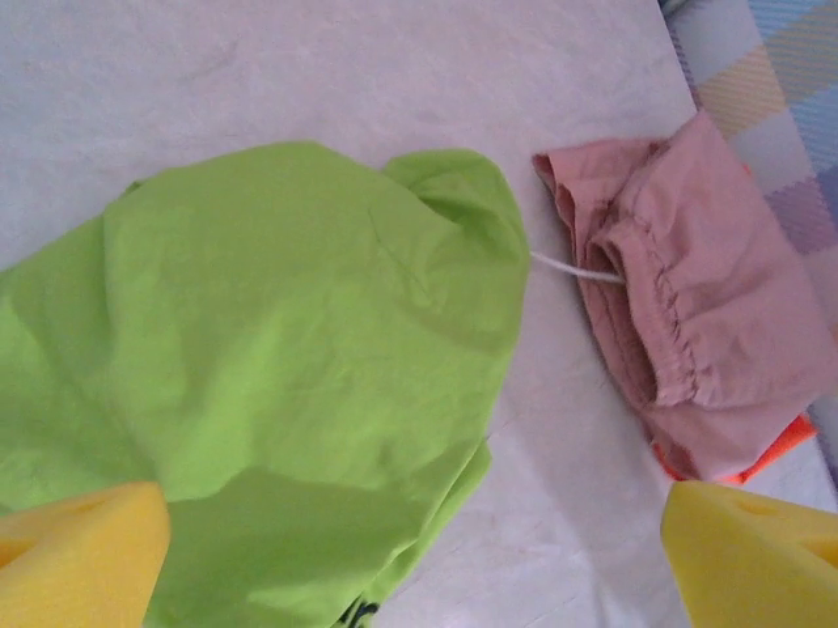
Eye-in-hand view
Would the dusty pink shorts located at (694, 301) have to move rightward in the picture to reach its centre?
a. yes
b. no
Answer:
b
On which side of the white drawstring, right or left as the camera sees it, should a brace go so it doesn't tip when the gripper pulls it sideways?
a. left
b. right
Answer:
a
